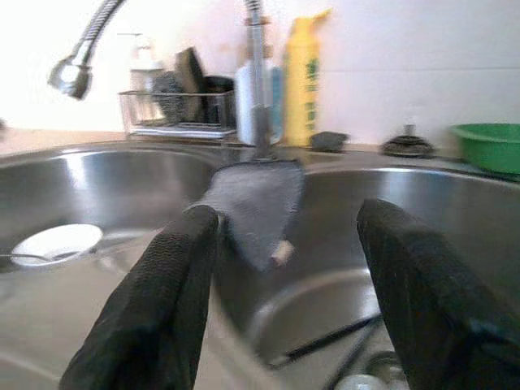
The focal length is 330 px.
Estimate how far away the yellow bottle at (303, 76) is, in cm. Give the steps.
Actual size ≈ 5.4 cm
Edges: (283, 74), (318, 78)
Size in pixels = sqrt((318 - 283)^2 + (78 - 74)^2) = 35 px
Depth = focal length * actual size / size in pixels = 330 * 5.4 / 35 = 50.9 cm
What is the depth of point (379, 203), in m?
0.097
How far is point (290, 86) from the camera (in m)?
0.492
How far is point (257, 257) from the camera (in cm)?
35.2
